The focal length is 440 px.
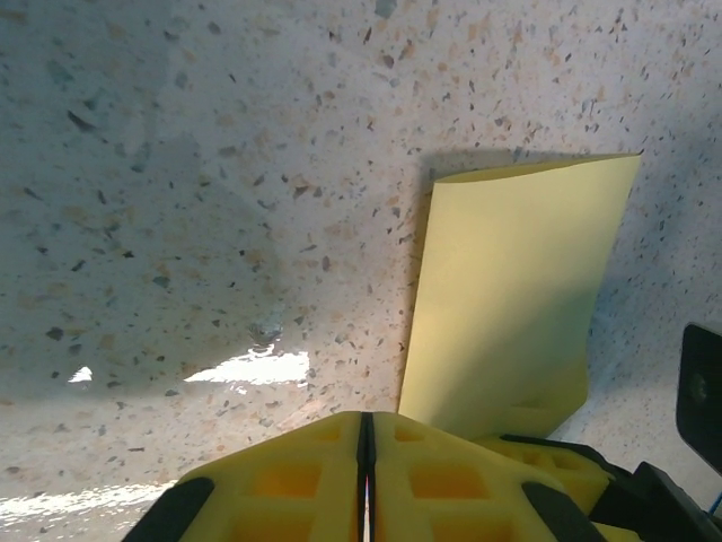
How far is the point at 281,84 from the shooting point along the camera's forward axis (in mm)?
81

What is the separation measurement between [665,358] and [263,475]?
0.837 feet

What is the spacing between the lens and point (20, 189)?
0.221 feet

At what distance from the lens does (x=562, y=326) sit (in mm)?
167

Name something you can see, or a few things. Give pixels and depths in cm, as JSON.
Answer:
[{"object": "narrow folded strip", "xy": [508, 294], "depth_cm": 14.1}]

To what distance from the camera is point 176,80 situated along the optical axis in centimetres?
7.2

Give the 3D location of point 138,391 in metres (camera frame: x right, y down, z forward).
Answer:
(-0.046, 0.025, 0.091)

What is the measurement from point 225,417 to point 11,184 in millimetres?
65

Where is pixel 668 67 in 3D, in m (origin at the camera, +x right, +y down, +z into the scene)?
(0.098, -0.065, 0.138)

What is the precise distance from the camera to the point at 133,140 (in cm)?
7.2

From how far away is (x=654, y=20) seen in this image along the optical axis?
126 mm

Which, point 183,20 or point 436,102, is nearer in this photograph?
point 183,20

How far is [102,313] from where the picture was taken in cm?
8.1

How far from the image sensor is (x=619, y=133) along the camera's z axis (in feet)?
0.457

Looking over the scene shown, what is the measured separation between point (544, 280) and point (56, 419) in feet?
0.458

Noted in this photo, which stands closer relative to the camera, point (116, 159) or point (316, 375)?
point (116, 159)

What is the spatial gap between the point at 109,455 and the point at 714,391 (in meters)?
0.175

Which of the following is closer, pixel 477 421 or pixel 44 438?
pixel 44 438
